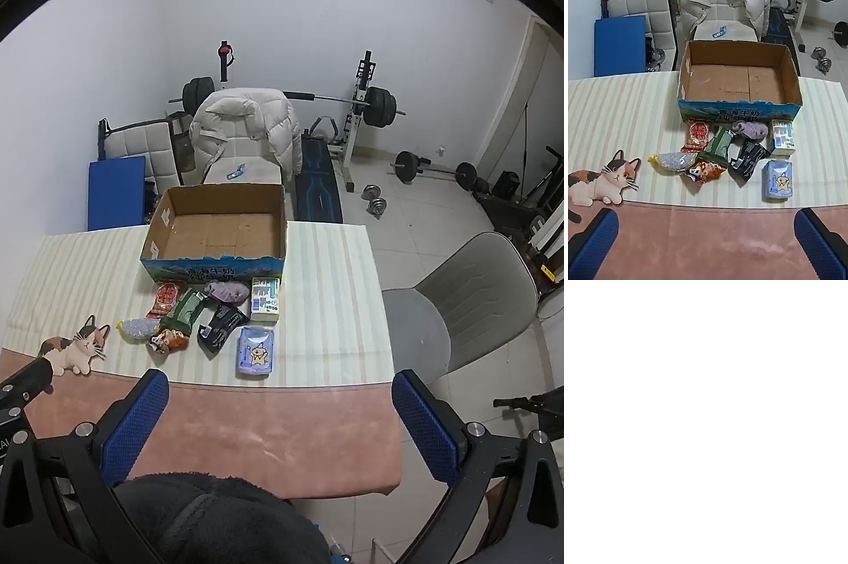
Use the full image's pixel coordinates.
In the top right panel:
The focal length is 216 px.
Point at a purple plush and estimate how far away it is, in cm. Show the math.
Location: (751, 130)
Edges: (732, 123), (767, 134)
Span in pixels = √((767 - 732)² + (134 - 123)²) = 37 px
Real span ≈ 10.4 cm
Depth = focal length × real span / span in pixels = 216 × 10.4 / 37 = 60.7 cm
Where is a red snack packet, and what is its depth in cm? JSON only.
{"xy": [697, 135], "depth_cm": 60.0}
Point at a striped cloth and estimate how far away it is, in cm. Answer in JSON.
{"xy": [605, 119], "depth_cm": 67.8}
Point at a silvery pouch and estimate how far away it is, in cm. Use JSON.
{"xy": [673, 160], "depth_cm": 57.1}
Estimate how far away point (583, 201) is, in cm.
55.6
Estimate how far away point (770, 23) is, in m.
1.706
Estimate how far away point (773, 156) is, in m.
0.599
